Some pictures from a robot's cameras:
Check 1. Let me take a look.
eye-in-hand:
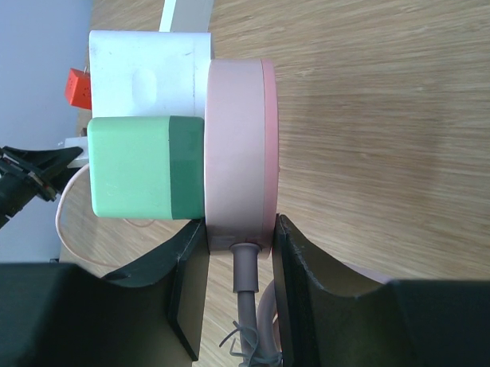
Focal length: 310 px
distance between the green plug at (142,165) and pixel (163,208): 1.8 centimeters
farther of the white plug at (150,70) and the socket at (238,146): the white plug
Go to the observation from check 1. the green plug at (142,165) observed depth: 12.0 centimeters
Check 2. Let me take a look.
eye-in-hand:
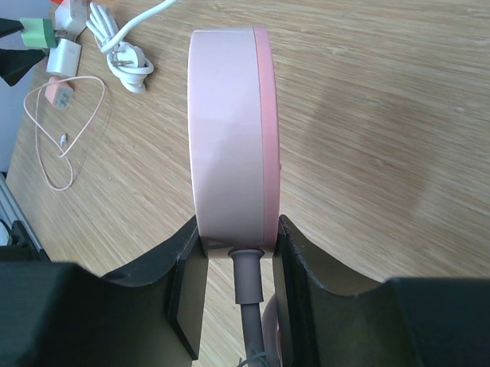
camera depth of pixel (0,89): 68.6 centimeters
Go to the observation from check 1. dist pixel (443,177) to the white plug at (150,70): 18.5 centimeters
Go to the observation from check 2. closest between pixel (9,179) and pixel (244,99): pixel (244,99)
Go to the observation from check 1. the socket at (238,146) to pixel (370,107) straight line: 16.0 centimeters
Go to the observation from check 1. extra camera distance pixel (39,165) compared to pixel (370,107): 28.2 centimeters
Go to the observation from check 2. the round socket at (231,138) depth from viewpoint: 9.6 centimeters
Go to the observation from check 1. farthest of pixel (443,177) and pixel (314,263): pixel (443,177)
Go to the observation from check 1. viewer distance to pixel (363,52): 24.2 centimeters
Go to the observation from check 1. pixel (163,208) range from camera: 12.2 centimeters
